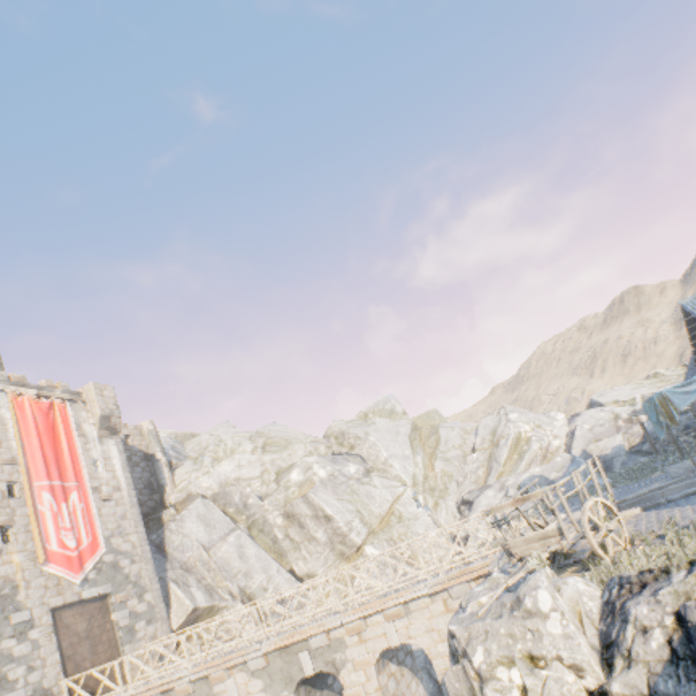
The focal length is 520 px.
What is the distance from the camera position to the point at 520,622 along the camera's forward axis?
21.1ft

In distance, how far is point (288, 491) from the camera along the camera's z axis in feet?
118

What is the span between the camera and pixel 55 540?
73.0 feet

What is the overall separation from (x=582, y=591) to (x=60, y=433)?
2528 cm

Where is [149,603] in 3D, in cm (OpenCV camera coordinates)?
(-965, 1264, 2500)

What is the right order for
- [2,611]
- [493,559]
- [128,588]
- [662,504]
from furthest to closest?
[128,588] > [2,611] > [493,559] > [662,504]

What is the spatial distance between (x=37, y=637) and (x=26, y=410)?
9.71m

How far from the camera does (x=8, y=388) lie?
24.2 m

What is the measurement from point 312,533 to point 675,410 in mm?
22970

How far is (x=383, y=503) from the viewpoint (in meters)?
34.6

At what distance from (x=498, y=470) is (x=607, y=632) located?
2892 cm

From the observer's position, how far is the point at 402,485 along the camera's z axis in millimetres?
35517

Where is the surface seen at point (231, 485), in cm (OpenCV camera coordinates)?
(-802, 985, 3626)

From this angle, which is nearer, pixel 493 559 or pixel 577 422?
pixel 493 559

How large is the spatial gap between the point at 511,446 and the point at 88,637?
86.8ft

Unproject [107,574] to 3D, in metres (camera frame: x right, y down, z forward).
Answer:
(-11.02, 10.57, 23.82)

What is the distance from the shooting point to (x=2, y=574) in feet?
65.2

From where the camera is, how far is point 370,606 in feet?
50.5

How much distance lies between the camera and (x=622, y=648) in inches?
207

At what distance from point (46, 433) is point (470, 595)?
73.4ft

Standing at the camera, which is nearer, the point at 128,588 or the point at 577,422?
the point at 128,588

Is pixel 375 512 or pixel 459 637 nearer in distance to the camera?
pixel 459 637

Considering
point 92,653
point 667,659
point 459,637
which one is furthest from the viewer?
point 92,653
